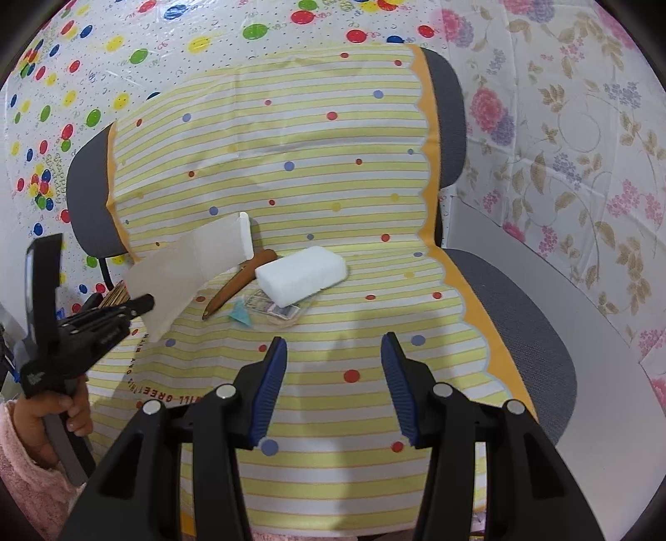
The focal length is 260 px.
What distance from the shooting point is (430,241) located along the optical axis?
413 mm

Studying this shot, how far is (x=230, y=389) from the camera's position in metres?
0.077

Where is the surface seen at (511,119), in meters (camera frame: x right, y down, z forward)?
(0.374, -0.338, 0.357)

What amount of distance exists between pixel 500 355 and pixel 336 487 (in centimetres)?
19.0

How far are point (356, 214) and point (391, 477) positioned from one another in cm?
34.4

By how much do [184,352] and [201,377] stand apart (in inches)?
2.17

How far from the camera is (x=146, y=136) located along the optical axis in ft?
0.962

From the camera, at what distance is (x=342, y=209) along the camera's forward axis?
37.9 centimetres

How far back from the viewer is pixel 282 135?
0.320 meters

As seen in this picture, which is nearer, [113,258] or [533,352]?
[533,352]

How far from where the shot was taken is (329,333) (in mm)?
272

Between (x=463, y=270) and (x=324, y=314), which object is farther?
(x=463, y=270)

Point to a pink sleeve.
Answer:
[29,482]

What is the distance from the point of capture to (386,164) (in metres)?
0.344

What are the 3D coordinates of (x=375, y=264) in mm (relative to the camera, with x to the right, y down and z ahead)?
(63, -25, 373)

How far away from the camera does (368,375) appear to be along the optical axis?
22.4cm

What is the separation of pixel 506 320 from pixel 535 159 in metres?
0.366
